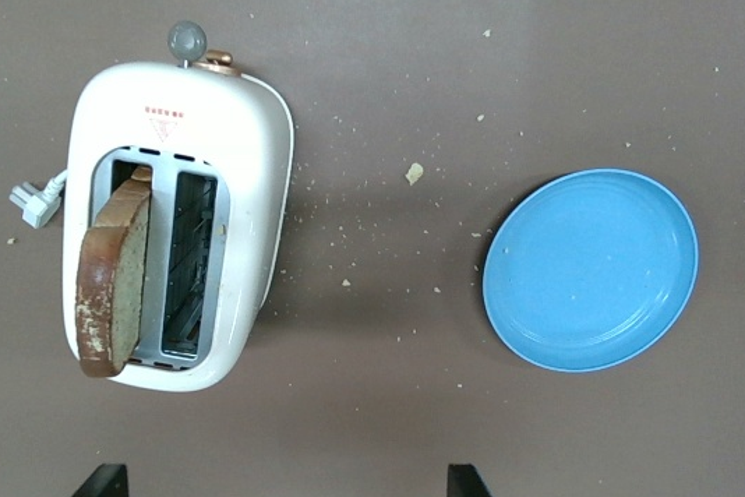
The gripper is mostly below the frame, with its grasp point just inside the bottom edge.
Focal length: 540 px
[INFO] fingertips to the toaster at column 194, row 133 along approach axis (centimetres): 17.5
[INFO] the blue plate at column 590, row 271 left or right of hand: right
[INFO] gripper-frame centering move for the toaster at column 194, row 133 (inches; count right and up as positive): (-2.7, 5.2)
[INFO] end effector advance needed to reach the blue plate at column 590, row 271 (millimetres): 359
